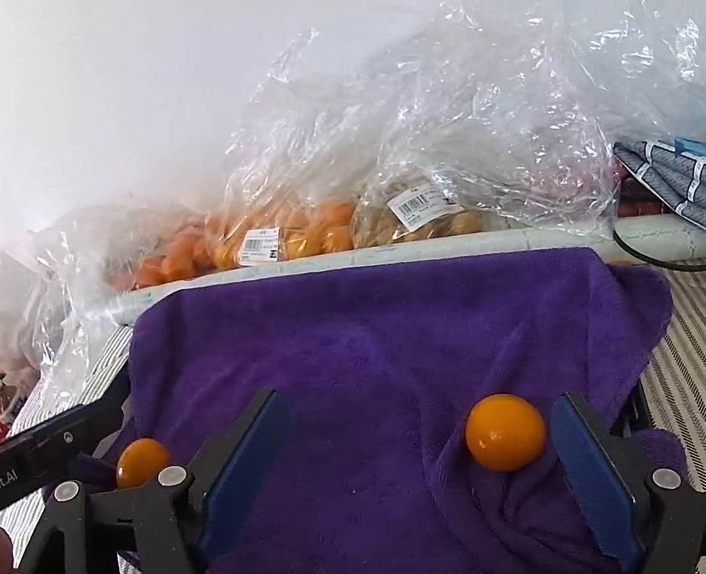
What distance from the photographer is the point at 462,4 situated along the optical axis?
0.211 m

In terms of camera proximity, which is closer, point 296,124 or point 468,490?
point 468,490

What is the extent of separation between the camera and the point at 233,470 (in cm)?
7.9

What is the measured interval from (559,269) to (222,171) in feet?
1.234

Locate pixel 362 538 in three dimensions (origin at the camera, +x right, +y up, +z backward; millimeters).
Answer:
(0, -110, -153)

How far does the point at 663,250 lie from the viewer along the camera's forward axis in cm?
21.0

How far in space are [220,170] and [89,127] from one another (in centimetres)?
23.5

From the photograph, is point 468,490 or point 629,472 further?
point 468,490

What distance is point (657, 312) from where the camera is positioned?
17.9cm

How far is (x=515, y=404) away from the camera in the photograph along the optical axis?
153mm

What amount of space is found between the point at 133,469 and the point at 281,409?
0.515 ft

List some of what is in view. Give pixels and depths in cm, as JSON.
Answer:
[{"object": "towel", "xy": [377, 340], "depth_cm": 24.8}, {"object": "oval fruit", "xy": [143, 461], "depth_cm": 19.6}]

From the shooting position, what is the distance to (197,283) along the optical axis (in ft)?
1.123

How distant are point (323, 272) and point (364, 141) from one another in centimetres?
15.0

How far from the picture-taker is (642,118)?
0.597 ft

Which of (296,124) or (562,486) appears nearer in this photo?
(562,486)

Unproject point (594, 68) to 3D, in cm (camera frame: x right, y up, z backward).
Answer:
(13.9, 13.4, -18.4)

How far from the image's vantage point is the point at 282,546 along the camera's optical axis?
15.9cm
